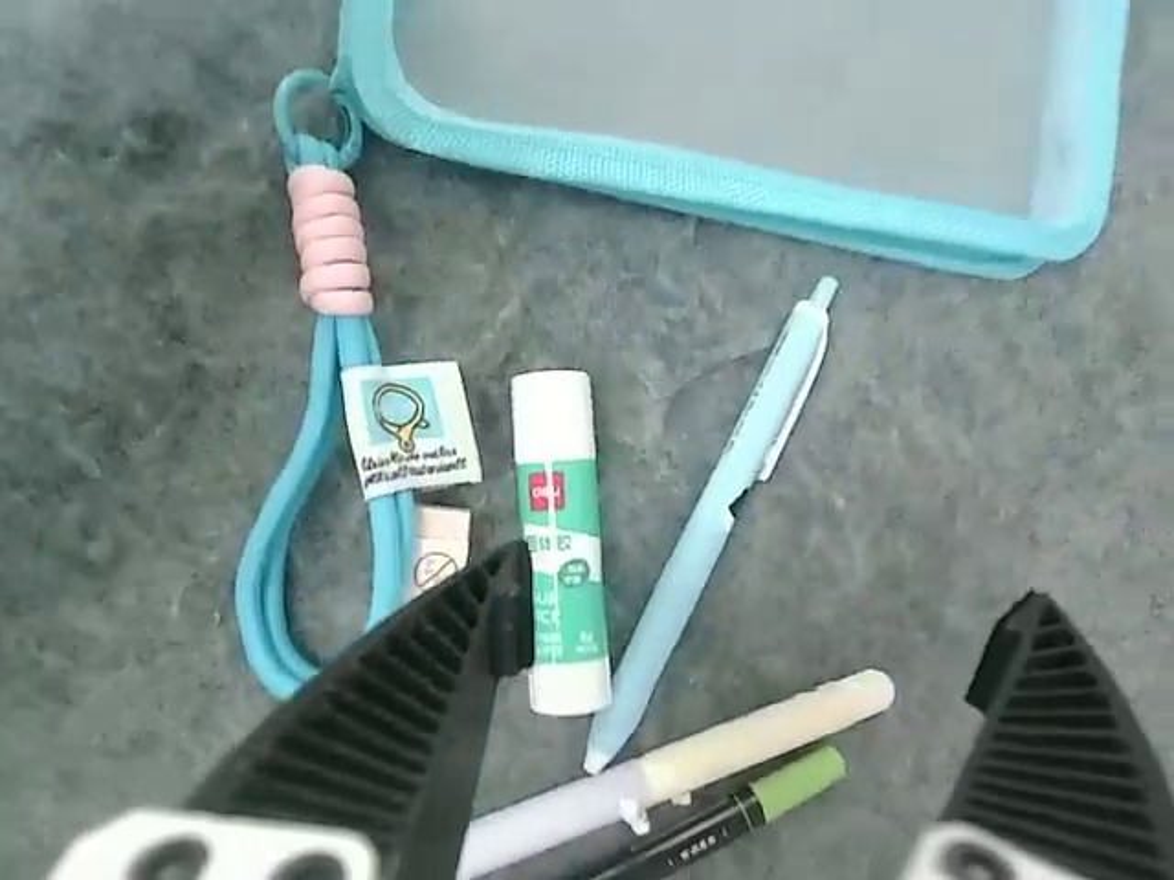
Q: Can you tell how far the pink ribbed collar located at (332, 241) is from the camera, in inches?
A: It's roughly 7 in from the lens.
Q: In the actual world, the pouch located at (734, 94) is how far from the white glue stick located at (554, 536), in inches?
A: Best guess: 5 in.
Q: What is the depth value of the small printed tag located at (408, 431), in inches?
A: Approximately 7 in.
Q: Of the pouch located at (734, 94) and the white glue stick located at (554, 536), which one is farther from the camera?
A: That would be the pouch.
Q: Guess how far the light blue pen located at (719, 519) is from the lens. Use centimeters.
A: Roughly 21 cm from the viewpoint.
